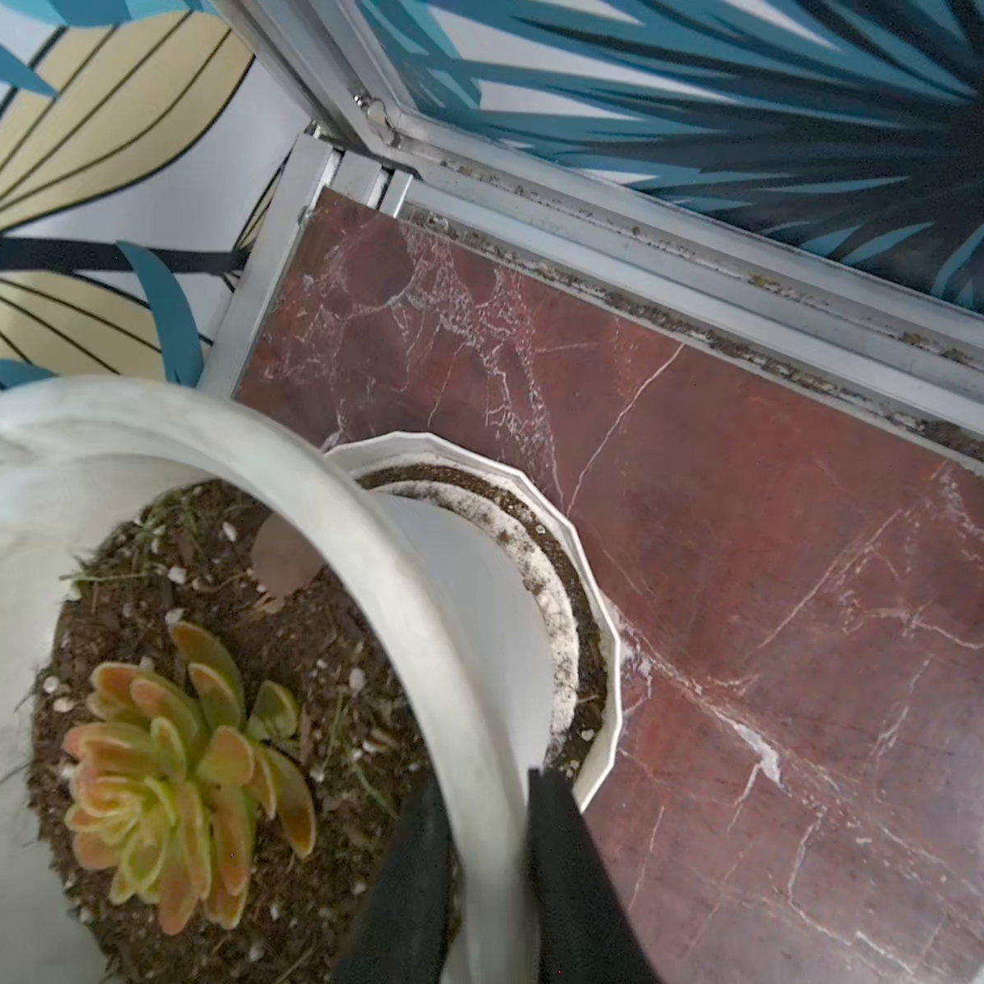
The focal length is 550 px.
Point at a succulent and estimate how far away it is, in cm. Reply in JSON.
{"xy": [180, 773], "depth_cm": 11.4}
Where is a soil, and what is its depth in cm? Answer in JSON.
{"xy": [306, 644], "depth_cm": 11.4}
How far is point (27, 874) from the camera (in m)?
0.124
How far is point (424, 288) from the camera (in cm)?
24.0
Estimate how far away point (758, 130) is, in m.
0.191
